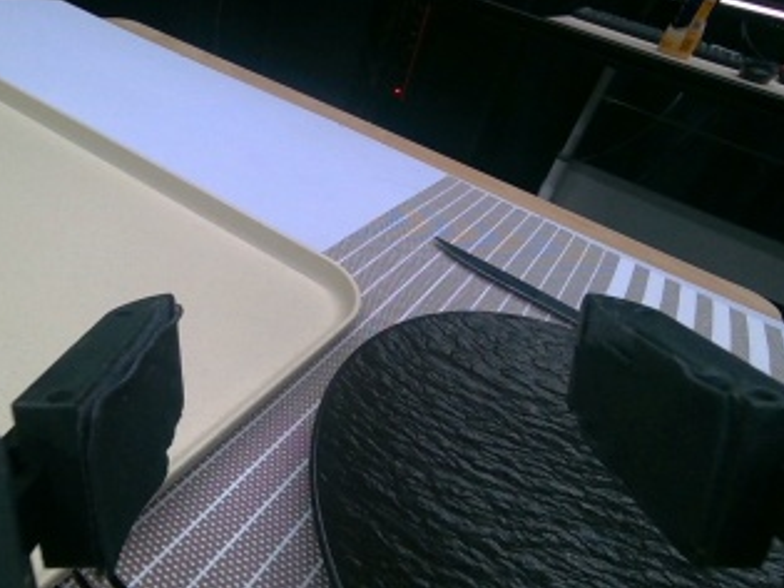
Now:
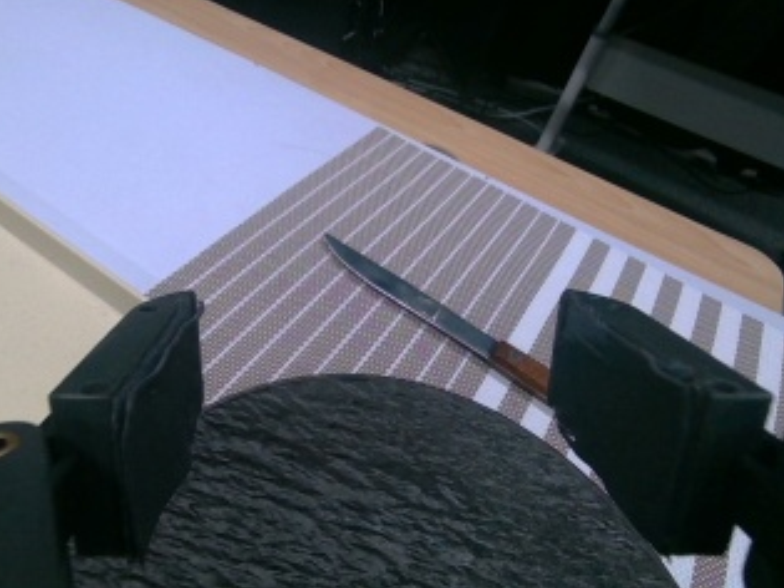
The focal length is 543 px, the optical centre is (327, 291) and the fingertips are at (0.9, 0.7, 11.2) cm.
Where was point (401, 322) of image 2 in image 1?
[511, 299]
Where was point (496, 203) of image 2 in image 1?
[555, 233]
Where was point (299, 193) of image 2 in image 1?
[407, 208]
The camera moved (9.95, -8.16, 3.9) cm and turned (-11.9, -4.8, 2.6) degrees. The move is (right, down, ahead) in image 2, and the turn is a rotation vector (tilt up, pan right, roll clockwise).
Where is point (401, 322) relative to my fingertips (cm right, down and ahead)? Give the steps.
Same point in image 1: (511, 299)
Lens distortion: small
Corrected for the turn = (511, 299) rotated by (11.9, 4.8, -2.6) degrees = (565, 173)
Parallax in x = 565 - 401 = 164 px
Pixels from centre = 565 - 327 = 238 px
Depth = (focal length × move right - pixels from centre × move ahead) / parallax = (543 × 9.95 - 238 × 3.9) / 164 = (5402.85 - 928.2) / 164 = 4474.65 / 164 = 27.3 cm
Right of the camera = (x - centre x) × depth / focal length = (401 - 327) × 27.3 / 543 = 3.7 cm
Down from the camera = (y - centre y) × depth / focal length = (322 - 291) × 27.3 / 543 = 1.6 cm
From the fingertips = (right, down, depth) - fingertips = (3.7, 1.6, 27.3) - (0.9, 0.7, 11.2) = (2.8, 0.9, 16.1) cm
Between the fingers? no
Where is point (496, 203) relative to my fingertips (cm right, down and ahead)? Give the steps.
Same point in image 1: (555, 233)
Lens distortion: small
Corrected for the turn = (555, 233) rotated by (11.9, 4.8, -2.6) degrees = (618, 97)
Parallax in x = 618 - 496 = 122 px
Pixels from centre = 618 - 327 = 291 px
Depth = (focal length × move right - pixels from centre × move ahead) / parallax = (543 × 9.95 - 291 × 3.9) / 122 = (5402.85 - 1134.9) / 122 = 4267.95 / 122 = 35.0 cm
Right of the camera = (x - centre x) × depth / focal length = (496 - 327) × 35.0 / 543 = 10.9 cm
Down from the camera = (y - centre y) × depth / focal length = (203 - 291) × 35.0 / 543 = -5.7 cm
From the fingertips = (right, down, depth) - fingertips = (10.9, -5.7, 35.0) - (0.9, 0.7, 11.2) = (10.0, -6.4, 23.8) cm
Between the fingers? no
